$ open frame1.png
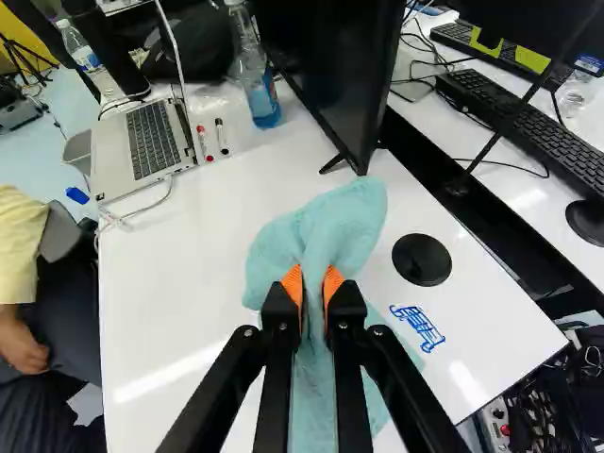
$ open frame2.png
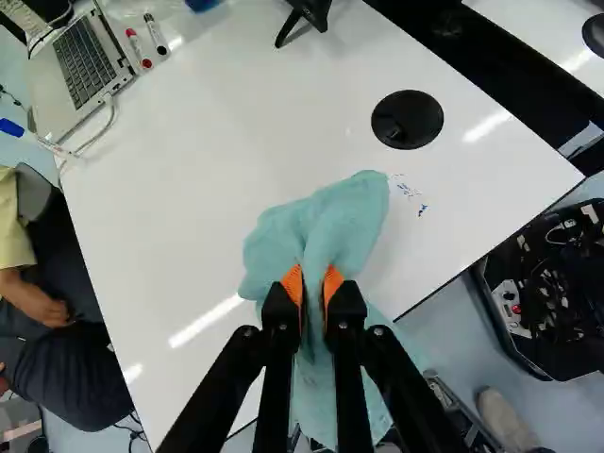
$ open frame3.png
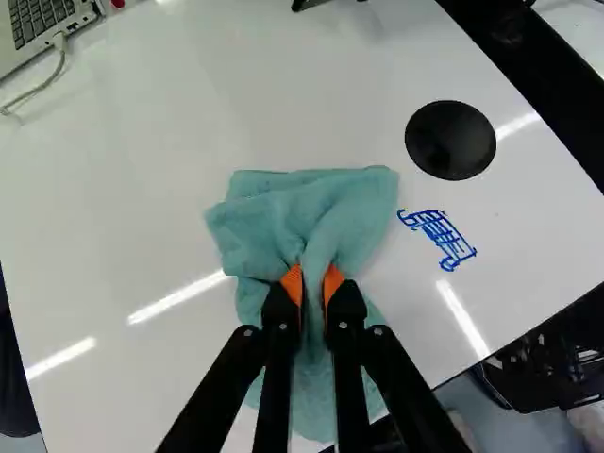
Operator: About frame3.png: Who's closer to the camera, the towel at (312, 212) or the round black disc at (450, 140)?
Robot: the towel
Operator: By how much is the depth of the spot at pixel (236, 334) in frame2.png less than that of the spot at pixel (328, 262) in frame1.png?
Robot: 4.5 cm
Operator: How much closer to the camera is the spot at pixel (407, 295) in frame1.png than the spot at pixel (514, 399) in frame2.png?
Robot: 45.9 cm
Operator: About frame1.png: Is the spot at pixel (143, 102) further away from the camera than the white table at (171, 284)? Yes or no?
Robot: yes
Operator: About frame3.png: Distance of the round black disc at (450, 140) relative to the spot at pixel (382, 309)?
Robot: roughly 17.9 cm
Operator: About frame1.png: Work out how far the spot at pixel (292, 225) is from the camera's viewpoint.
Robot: roughly 20.5 cm
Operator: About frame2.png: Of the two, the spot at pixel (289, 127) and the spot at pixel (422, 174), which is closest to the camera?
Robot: the spot at pixel (422, 174)
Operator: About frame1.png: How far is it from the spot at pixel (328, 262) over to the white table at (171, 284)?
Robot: roughly 31.2 cm
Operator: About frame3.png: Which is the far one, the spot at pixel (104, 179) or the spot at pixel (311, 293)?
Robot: the spot at pixel (104, 179)
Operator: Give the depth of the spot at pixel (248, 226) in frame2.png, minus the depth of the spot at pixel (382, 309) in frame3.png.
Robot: 9.8 cm
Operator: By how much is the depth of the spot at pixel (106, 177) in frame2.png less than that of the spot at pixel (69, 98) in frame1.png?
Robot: 187.2 cm
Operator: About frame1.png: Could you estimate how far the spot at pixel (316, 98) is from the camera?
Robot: roughly 41.4 cm
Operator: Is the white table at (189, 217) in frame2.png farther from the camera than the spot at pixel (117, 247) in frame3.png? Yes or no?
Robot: yes
